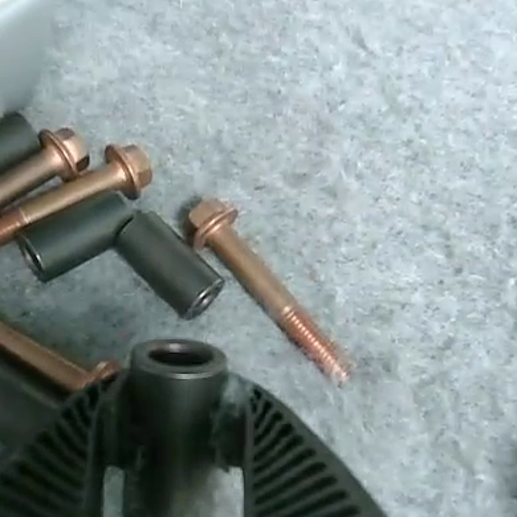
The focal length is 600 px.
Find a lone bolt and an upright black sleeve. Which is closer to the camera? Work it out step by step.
Lone bolt: at (264, 281), depth ≈ 18.9 cm
Upright black sleeve: at (171, 354), depth ≈ 12.8 cm
Comparison: 12.8 < 18.9
Closer to the camera: upright black sleeve
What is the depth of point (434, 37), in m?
0.285
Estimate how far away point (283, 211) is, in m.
0.214
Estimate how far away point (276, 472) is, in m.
0.098
